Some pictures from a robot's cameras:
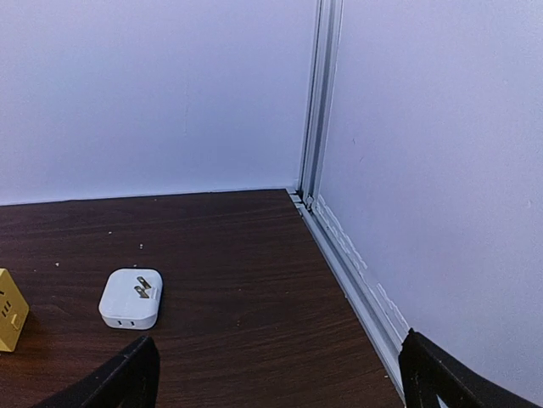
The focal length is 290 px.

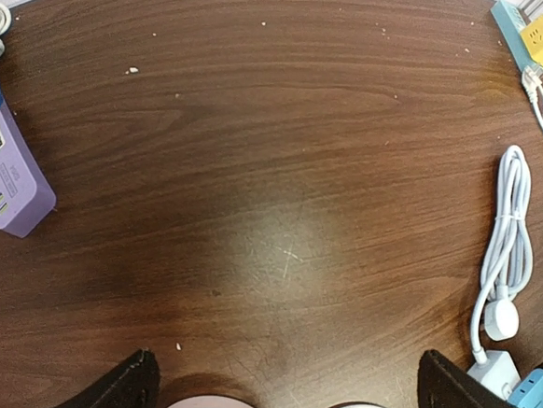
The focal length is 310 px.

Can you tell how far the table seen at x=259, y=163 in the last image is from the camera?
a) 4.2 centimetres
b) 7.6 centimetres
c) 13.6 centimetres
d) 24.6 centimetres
d)
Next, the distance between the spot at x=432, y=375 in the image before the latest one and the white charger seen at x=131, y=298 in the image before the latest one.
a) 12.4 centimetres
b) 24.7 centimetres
b)
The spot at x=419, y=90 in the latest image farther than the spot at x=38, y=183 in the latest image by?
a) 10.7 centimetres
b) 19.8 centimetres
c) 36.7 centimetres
a)
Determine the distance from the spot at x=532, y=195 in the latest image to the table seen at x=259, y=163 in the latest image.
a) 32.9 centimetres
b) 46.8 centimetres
a)
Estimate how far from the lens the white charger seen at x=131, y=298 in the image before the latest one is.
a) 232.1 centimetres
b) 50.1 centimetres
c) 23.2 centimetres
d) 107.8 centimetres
c)
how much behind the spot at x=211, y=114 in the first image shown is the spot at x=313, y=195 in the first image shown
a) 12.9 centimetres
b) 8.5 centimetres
b)
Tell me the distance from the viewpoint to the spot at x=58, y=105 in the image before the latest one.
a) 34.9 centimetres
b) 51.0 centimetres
a)
